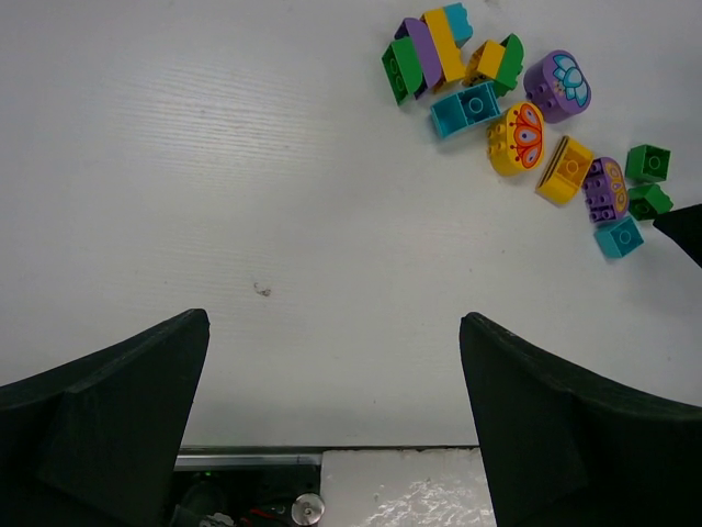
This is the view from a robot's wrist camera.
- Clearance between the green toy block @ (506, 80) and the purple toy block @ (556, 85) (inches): 0.6 in
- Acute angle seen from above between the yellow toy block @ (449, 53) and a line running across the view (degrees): 79°
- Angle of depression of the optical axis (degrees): 79°
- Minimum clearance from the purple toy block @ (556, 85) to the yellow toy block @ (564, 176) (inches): 0.7 in
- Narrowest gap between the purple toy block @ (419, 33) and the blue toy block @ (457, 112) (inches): 0.5 in
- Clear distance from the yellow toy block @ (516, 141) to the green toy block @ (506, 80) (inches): 0.5 in
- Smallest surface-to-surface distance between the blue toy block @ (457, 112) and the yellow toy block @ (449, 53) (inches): 0.3 in
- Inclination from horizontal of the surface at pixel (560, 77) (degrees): 1°
